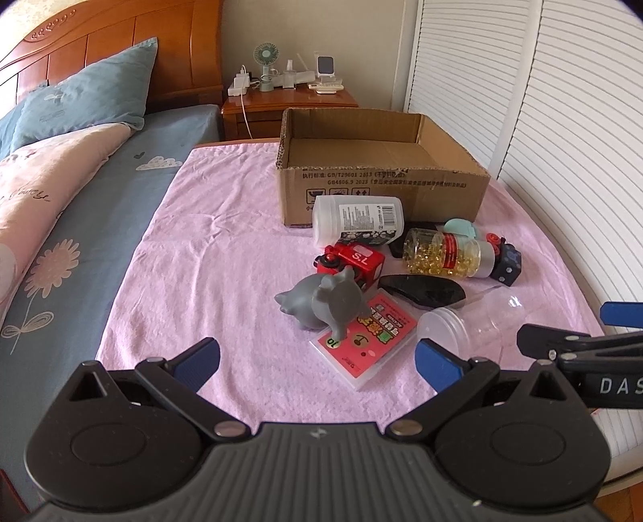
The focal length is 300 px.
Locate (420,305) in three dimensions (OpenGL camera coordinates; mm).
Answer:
(96, -34, -266)

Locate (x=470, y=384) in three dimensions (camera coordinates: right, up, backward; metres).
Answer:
(0.045, -0.034, -0.075)

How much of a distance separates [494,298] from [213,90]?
1.14 meters

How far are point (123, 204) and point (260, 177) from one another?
0.33 m

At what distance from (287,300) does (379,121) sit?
39.7 centimetres

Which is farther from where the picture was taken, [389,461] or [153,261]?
[153,261]

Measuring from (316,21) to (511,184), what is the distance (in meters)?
1.04

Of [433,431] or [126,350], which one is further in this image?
[126,350]

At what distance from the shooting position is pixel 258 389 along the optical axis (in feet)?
0.69

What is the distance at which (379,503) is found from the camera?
3.8cm

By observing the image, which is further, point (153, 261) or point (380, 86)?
point (380, 86)

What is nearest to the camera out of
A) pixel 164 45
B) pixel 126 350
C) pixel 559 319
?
pixel 126 350

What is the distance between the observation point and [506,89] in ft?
1.91

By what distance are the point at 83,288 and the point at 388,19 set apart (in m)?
1.46

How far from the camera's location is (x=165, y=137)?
0.75 meters

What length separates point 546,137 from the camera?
46.7cm

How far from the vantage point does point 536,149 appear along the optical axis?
0.51 metres

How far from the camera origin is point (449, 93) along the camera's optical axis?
87.3 centimetres

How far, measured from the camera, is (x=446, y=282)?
27.2 centimetres

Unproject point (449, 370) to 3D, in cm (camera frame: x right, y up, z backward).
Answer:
(5.1, -3.9, -10.2)

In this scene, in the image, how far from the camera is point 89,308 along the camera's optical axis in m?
0.34

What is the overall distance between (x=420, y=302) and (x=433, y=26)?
1224 millimetres

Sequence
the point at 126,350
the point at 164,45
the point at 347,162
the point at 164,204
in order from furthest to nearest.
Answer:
the point at 164,45 > the point at 347,162 > the point at 164,204 > the point at 126,350
